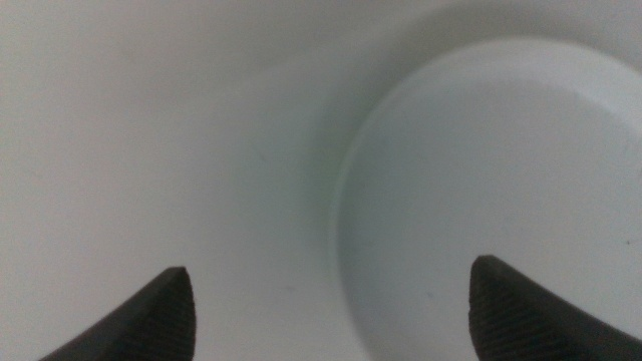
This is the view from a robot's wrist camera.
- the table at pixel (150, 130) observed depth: 220 millimetres
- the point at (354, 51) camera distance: 230 millimetres
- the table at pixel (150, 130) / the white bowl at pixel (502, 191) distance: 173 millimetres
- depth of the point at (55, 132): 218 millimetres
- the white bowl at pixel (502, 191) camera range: 222 millimetres
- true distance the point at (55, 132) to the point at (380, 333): 180 millimetres
